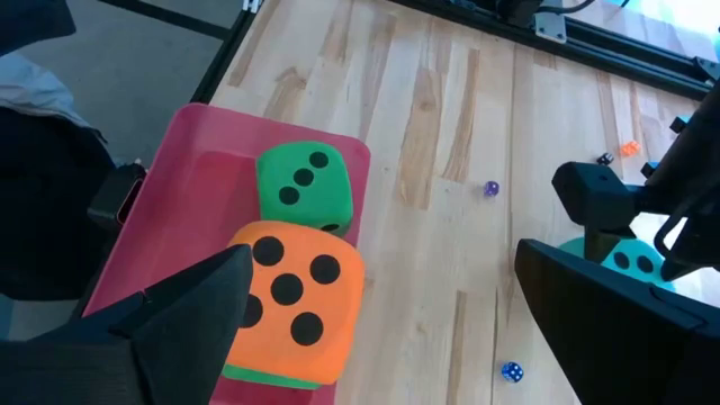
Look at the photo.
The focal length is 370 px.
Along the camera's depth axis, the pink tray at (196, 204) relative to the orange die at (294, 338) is farther.
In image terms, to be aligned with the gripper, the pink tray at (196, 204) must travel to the right.
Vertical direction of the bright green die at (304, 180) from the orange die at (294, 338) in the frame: up
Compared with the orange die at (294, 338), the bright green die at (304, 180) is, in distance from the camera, farther.
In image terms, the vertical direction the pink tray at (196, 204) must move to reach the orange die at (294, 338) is down.
